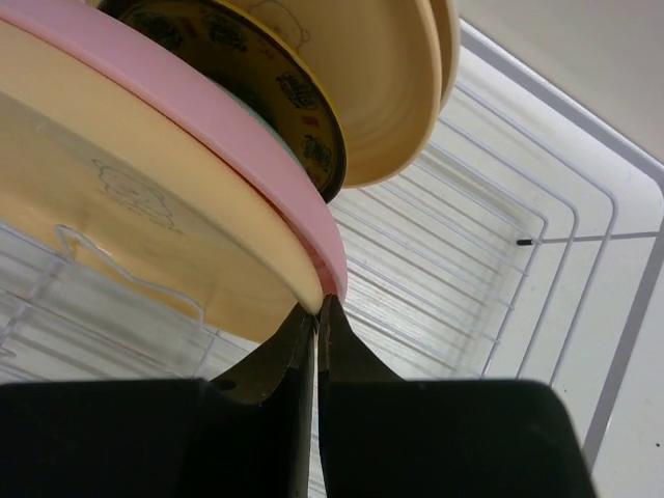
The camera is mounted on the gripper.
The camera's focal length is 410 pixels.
Guess how far the pink plate at pixel 209,104 is from the lens. 3.9 inches
Give me the range from the camera to the dark patterned plate at pixel 260,73. 7.9 inches
Not the pixel distance, the real one: how far is the dark patterned plate at pixel 260,73 from the cream plate at pixel 384,84? 2.4 inches
